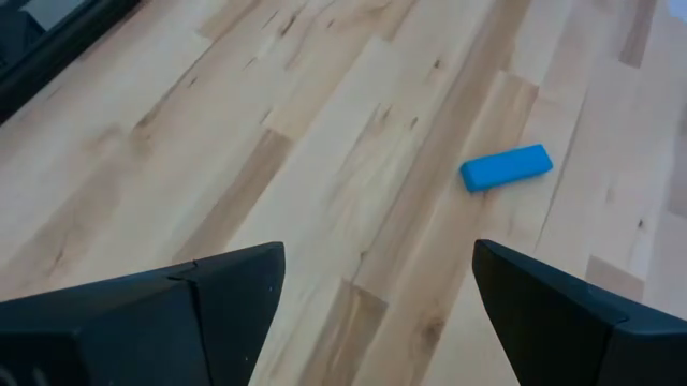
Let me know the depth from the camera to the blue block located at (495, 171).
Its depth is about 12 in.
